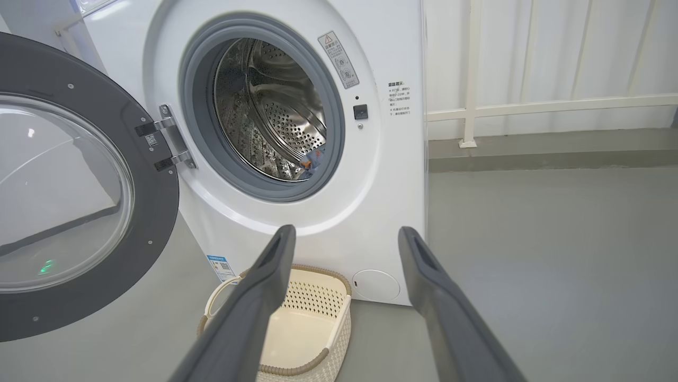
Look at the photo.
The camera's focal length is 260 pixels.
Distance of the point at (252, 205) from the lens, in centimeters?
58.6 centimeters
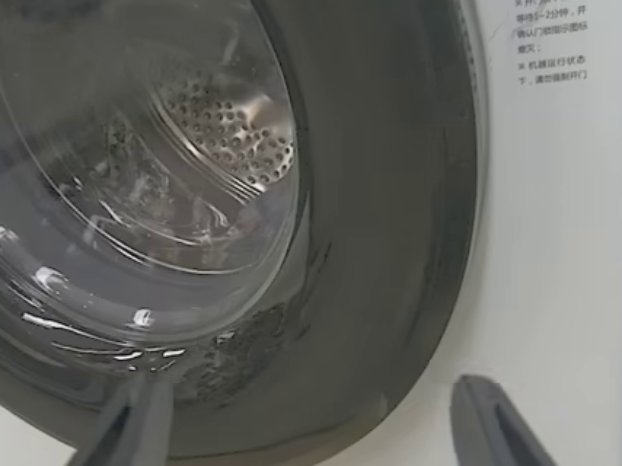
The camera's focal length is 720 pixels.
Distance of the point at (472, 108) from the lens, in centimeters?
29.9 centimeters
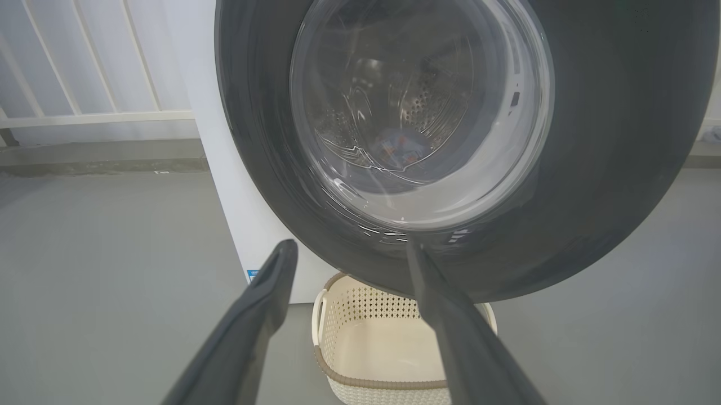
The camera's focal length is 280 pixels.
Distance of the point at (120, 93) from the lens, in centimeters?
94.5 centimeters
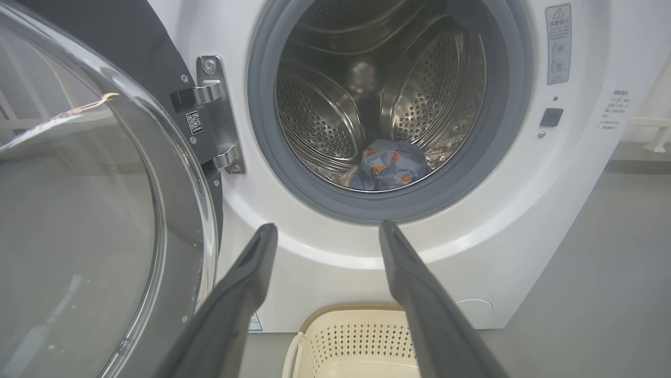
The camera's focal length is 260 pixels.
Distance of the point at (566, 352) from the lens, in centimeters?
48.4 centimeters
